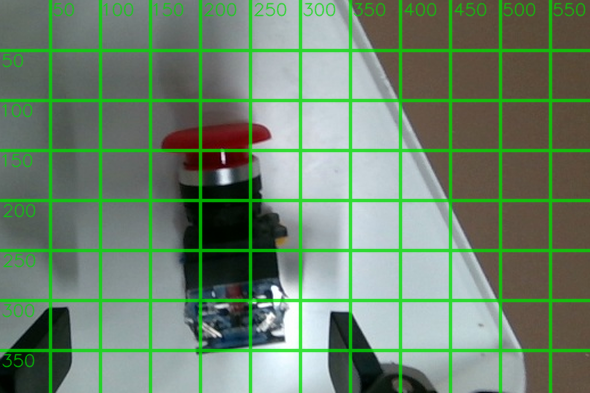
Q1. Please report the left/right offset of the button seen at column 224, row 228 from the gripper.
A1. It's 0.8 centimetres right.

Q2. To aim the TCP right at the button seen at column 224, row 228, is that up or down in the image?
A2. Go up.

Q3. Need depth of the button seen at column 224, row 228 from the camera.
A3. Its depth is about 15.9 centimetres.

